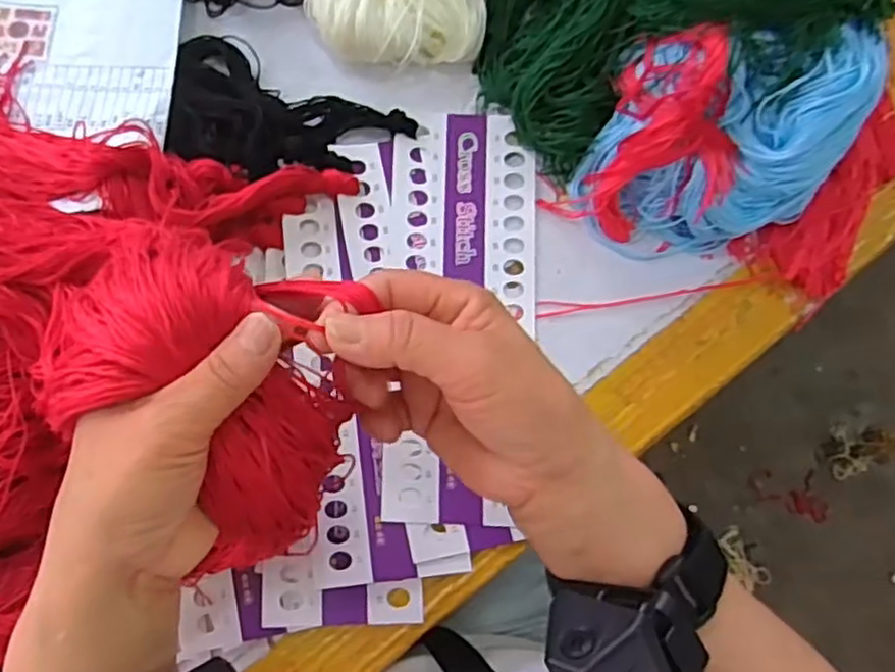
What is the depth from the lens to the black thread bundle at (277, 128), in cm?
41.1
